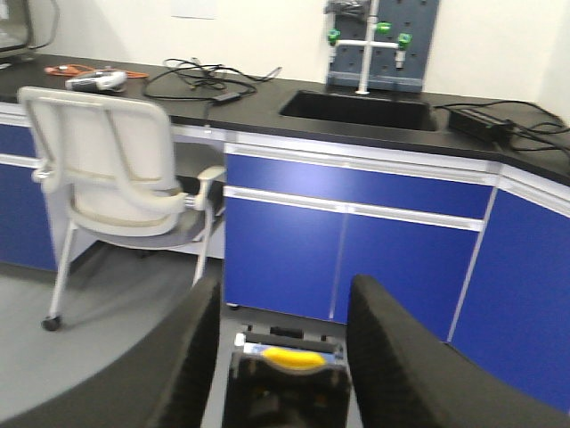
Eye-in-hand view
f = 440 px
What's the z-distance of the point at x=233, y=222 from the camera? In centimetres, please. 146.0 centimetres
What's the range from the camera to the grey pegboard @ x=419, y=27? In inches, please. 67.8 inches
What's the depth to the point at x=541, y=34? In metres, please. 1.685 metres
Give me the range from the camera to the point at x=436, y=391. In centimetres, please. 6.8 centimetres
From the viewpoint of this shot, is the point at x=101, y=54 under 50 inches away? No
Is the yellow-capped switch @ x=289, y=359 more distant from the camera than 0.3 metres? No
